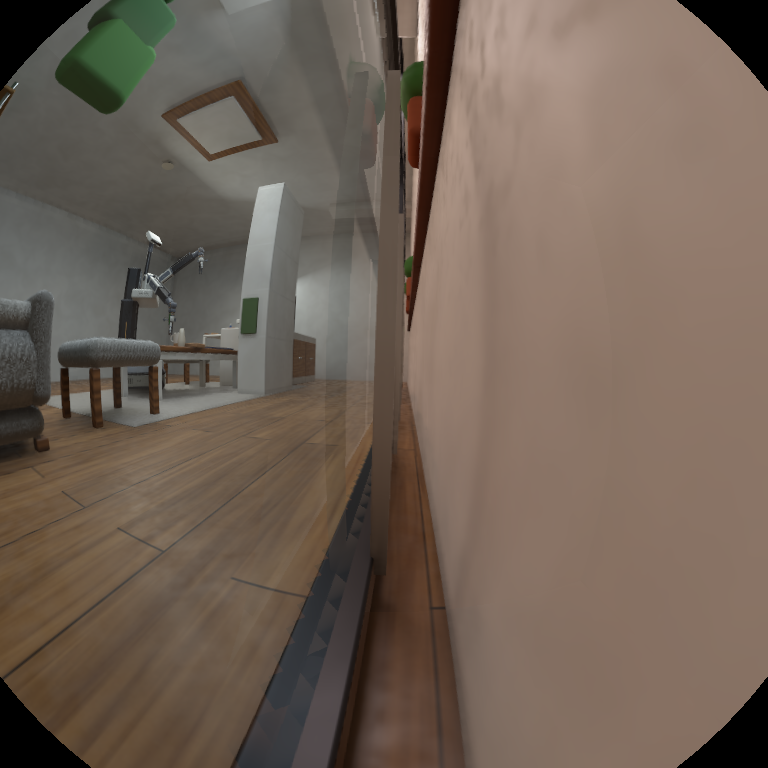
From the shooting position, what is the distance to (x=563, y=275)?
106 millimetres

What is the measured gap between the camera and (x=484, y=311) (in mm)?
243

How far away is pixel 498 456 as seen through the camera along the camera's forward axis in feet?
0.631

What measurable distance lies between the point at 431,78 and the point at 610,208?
481mm

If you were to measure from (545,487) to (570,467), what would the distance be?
2.5 centimetres

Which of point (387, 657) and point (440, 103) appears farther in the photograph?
point (440, 103)

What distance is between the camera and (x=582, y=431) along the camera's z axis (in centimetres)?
9.3

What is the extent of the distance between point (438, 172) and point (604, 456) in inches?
26.82

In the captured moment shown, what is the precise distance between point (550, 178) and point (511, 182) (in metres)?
0.061

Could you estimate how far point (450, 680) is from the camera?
17.7cm

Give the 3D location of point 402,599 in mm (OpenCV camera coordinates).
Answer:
(25, 287, 313)

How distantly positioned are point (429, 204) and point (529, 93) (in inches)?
28.67

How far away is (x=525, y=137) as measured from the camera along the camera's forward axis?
0.113 metres

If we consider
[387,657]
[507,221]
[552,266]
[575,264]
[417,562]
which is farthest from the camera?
[417,562]

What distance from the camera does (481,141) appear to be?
0.197 m

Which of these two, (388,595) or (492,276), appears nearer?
(492,276)

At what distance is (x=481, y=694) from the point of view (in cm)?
11.4

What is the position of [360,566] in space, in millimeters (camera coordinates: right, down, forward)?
(-27, 207, 284)

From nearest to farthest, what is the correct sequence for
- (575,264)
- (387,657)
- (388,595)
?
(575,264), (387,657), (388,595)

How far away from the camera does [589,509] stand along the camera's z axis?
8.0 centimetres

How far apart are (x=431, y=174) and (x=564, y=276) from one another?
66.0 centimetres

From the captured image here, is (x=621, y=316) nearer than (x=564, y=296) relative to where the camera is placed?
Yes

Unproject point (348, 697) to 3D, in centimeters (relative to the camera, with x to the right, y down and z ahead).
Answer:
(-2.5, 22.1, 11.8)
